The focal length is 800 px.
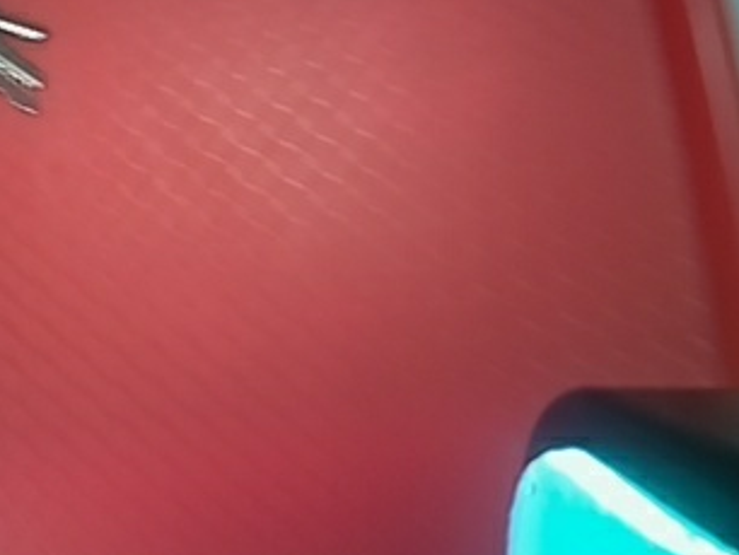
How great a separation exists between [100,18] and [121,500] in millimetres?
156

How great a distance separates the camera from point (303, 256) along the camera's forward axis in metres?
0.25

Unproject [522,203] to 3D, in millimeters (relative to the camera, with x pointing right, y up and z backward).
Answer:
(46, 22, -253)

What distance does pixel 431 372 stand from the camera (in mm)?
252

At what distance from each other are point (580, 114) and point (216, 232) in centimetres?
11.6

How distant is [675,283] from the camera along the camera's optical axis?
0.836ft

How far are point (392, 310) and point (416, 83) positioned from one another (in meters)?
0.07

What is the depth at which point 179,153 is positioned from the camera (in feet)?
0.81

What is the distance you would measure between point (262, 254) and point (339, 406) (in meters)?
0.05

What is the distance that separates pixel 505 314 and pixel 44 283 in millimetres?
143

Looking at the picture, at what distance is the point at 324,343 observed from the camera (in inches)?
9.85

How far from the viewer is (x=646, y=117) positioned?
25.4 centimetres

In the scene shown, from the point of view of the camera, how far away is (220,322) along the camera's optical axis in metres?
0.25

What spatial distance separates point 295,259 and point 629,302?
0.10 meters

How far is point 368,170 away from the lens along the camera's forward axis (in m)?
0.25

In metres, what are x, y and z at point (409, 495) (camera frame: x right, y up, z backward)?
(0.012, -0.065, -0.252)

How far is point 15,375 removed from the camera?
24.5 cm

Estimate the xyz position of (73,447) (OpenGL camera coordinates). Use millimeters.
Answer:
(-92, -55, -246)
